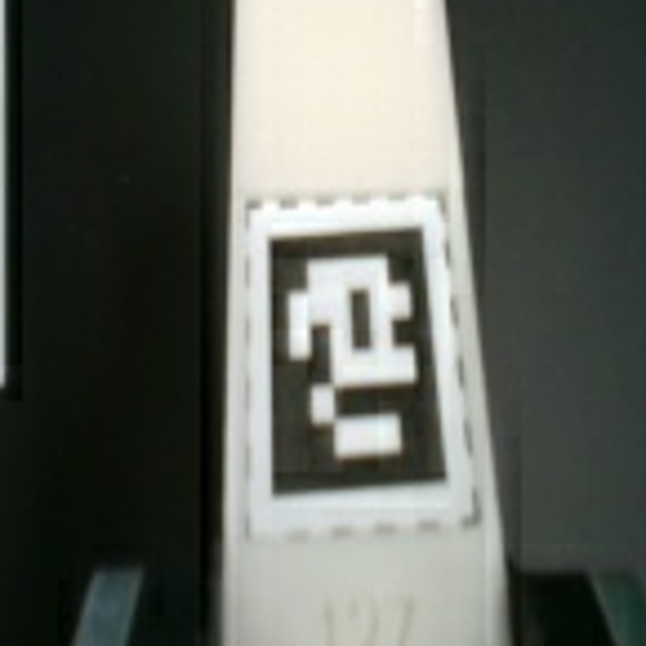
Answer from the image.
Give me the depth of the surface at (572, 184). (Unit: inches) I'd say 7.7in.
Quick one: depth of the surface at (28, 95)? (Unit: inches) 6.9in.
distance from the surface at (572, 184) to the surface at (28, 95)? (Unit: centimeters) Roughly 14.5cm in a straight line.
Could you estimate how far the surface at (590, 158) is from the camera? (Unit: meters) Its depth is about 0.199m.
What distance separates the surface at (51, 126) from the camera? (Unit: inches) Maybe 6.9in.
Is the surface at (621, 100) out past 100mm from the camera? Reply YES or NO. YES
